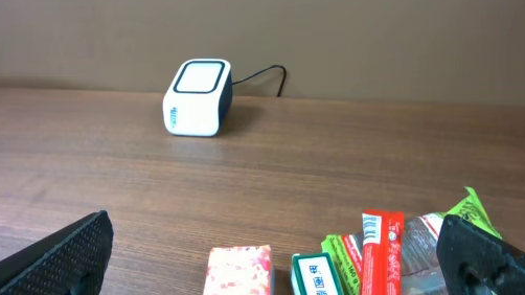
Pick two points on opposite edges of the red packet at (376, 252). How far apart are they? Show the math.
Physical size ~ 2.9 cm
Edge pixels: (363, 252), (401, 253)
Size in the image = sqrt((401 - 363)**2 + (253 - 252)**2) = 38 px
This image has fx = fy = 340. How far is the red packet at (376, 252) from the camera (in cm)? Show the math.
Depth = focal length * physical size / size in the image = 340 * 2.9 / 38 = 25.9 cm
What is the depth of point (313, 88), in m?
0.630
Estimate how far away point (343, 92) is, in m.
0.622
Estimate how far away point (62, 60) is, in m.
0.717
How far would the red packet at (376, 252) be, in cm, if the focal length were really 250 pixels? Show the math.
Depth = focal length * physical size / size in the image = 250 * 2.9 / 38 = 19.1 cm
